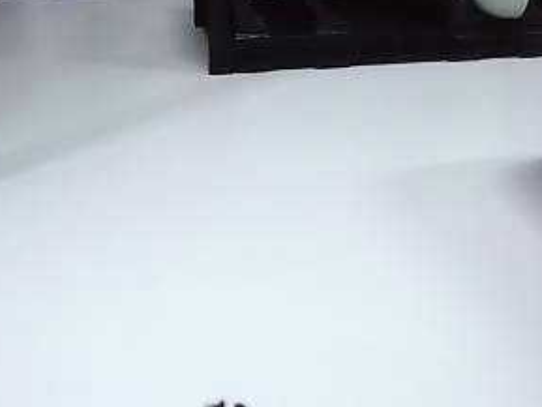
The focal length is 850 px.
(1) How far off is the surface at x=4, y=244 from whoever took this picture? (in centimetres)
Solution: It's roughly 37.2 cm from the lens.
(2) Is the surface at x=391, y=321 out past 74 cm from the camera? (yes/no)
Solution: No.
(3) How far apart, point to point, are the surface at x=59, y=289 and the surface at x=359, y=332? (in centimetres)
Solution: That's roughly 12.2 cm.
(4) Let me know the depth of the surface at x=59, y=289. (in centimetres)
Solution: It's about 34.2 cm away.
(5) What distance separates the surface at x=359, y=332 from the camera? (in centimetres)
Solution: 32.2 cm or so.
